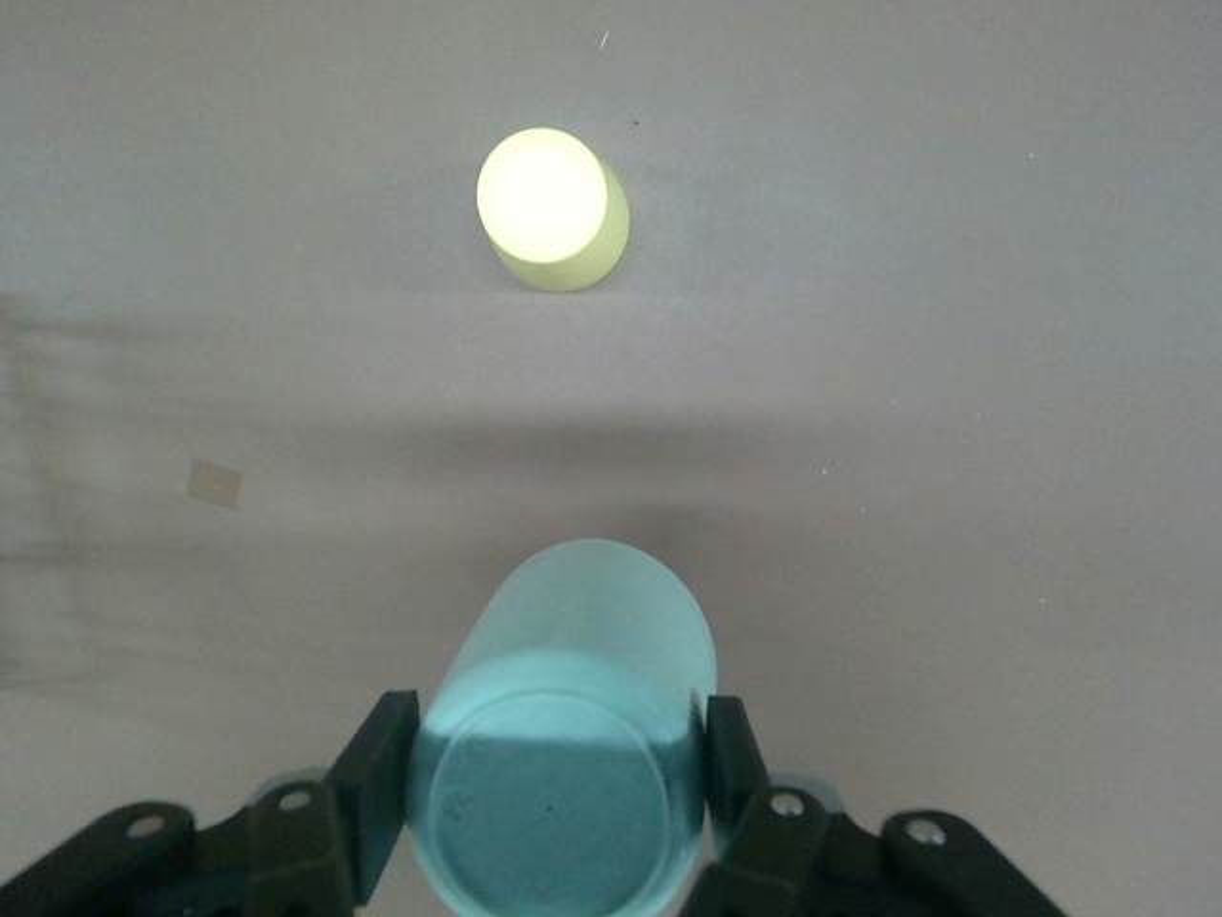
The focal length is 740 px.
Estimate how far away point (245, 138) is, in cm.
39.2
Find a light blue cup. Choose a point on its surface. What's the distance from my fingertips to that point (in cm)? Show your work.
Where the fingertips would meet: pixel (567, 730), depth ≈ 16.4 cm
Light blue cup: pixel (558, 782), depth ≈ 13.1 cm
Ahead = object depth - fingertip depth = 13.1 - 16.4 = -3.3 cm
Right of the fingertips ≈ 0.1 cm
Down from the fingertips ≈ -0.3 cm
Straight-line distance = √(ahead² + right² + down²) = √((-3.3)² + 0.1² + (-0.3)²) = 3.3 cm
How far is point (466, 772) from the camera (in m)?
0.132
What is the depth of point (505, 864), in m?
0.132
